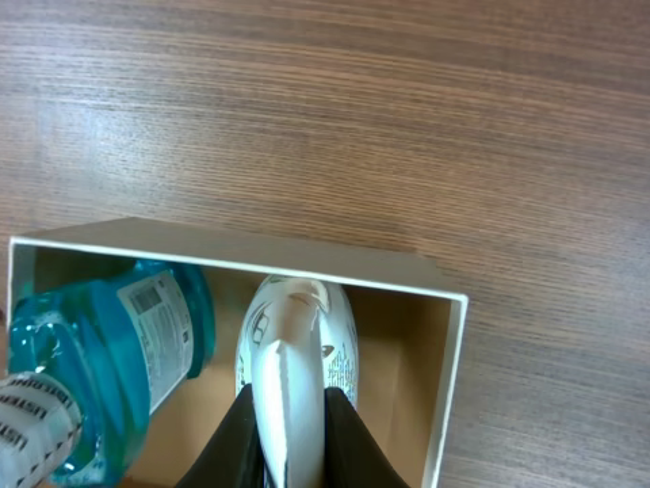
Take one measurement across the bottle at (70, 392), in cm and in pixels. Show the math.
Real span: about 6.2 cm
Opposite edges: (10, 344), (140, 448)
Apparent span = sqrt((140 - 10)^2 + (448 - 344)^2) = 166 px
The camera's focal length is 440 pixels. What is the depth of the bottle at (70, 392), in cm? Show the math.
Distance = focal length * real span / apparent span = 440 * 6.2 / 166 = 16.4 cm
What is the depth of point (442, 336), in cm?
18.6
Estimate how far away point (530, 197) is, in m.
0.257
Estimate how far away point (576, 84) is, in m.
0.247
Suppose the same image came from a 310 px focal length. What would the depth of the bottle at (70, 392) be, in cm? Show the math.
Distance = focal length * real span / apparent span = 310 * 6.2 / 166 = 11.6 cm
